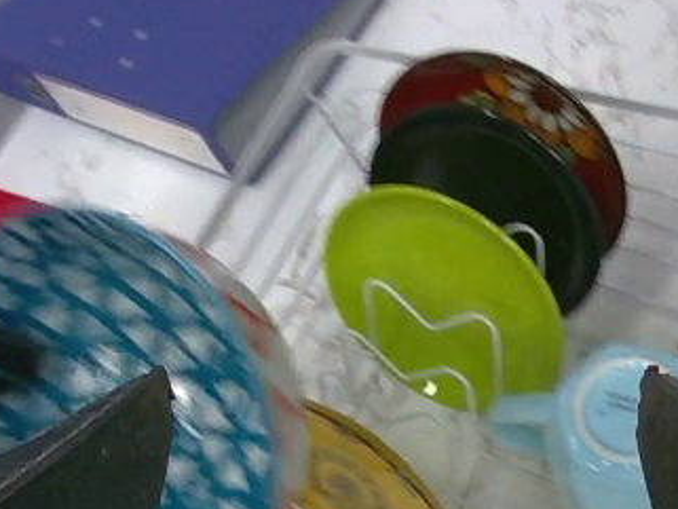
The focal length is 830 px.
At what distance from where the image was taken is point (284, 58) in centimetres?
61.7

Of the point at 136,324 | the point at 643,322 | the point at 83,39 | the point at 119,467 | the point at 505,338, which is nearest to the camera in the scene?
the point at 119,467

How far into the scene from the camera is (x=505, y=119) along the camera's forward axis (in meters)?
0.420

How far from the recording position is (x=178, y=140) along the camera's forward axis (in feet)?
2.074

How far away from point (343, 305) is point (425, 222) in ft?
0.303

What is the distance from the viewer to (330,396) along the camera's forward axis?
533mm

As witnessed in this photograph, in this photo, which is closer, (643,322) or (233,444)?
(233,444)

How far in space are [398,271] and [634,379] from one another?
15.8 cm

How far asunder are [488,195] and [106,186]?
36.6 cm

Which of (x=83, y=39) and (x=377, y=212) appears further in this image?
(x=83, y=39)

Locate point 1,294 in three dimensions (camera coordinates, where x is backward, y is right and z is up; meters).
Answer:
(-0.231, -0.091, -0.011)

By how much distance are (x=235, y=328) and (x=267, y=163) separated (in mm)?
461

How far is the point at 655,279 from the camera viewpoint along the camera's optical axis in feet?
1.605

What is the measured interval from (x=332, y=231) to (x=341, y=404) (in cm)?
12.4

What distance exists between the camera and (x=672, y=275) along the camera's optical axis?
1.597ft

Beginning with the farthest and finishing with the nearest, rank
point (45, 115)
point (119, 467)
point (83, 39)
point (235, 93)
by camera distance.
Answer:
1. point (45, 115)
2. point (83, 39)
3. point (235, 93)
4. point (119, 467)

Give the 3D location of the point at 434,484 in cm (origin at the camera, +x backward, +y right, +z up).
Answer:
(-47.9, 5.6, -13.5)

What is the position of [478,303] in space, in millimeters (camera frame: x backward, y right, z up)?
(-432, 74, -26)

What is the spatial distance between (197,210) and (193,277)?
1.503 feet

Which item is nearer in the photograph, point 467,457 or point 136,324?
point 136,324

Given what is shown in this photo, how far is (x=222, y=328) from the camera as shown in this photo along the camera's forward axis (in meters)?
0.202

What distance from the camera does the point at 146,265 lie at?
21.1cm

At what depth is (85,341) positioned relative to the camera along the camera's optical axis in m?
0.238
